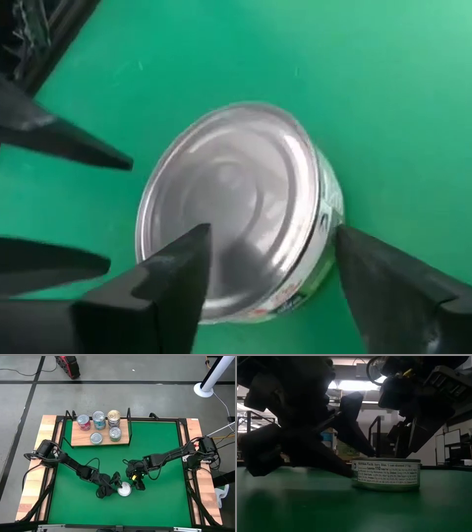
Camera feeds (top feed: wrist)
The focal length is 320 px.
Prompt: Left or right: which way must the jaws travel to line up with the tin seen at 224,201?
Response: left

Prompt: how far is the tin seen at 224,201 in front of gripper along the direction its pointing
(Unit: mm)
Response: 9

